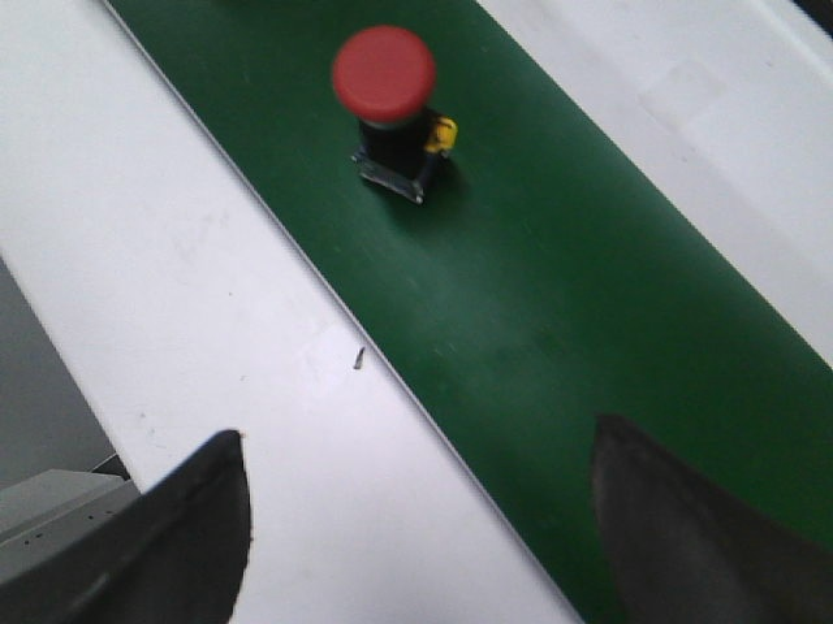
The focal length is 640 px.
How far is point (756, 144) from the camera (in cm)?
37.2
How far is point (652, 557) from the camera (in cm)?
9.0
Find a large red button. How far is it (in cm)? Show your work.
Pixel: (383, 68)
Edges: (333, 74), (435, 74)
Size in the image = 435 - 333 = 102 px
Actual size ≈ 3.7 cm
Distance = focal length × actual size / size in the image = 640 × 3.7 / 102 = 23.2 cm
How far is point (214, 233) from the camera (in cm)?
37.1
